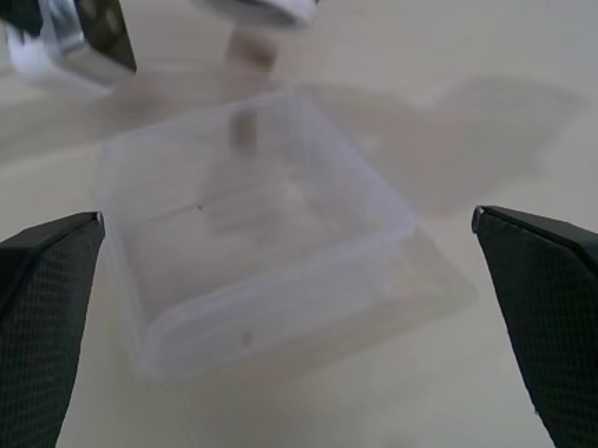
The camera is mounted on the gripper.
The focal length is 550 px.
### Pixel 501,225 is how far from the camera (inches)? Reply in plain English.
About 4 inches from the camera.

### what is distance of pixel 83,276 to the camera
Answer in inches. Reply in plain English.
Close to 4 inches.

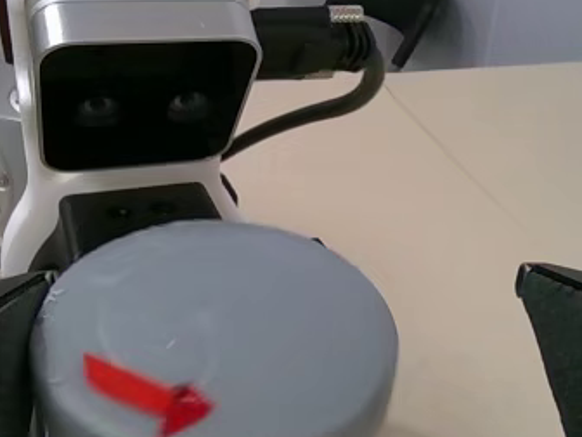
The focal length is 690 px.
### Pixel 181,208 is how far from the camera (inches)? Reply in plain English.
About 6 inches from the camera.

### what is distance of pixel 248,19 to the camera
Answer in inches. Reply in plain English.
Close to 5 inches.

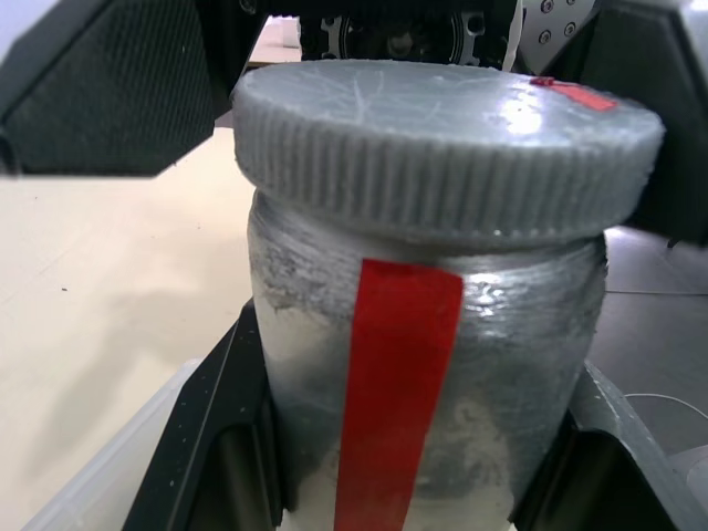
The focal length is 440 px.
### Pixel 97,410 is how far from the camera (inches)? Reply in plain English.
About 8 inches from the camera.

### what is distance of pixel 58,260 to the camera
Answer in inches. Reply in plain English.
Close to 12 inches.

